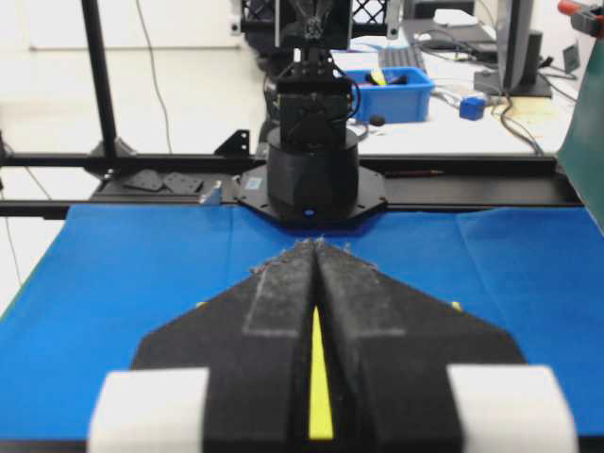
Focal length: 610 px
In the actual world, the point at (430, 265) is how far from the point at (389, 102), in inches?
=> Around 19.9 in.
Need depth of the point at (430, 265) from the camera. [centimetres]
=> Around 67.4 cm.
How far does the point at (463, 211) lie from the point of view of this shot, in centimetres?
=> Around 78.5 cm.
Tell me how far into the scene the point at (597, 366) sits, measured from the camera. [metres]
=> Around 0.548 m.
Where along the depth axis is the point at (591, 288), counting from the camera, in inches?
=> Around 25.6 in.
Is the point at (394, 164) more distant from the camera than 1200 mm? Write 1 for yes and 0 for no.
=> 0
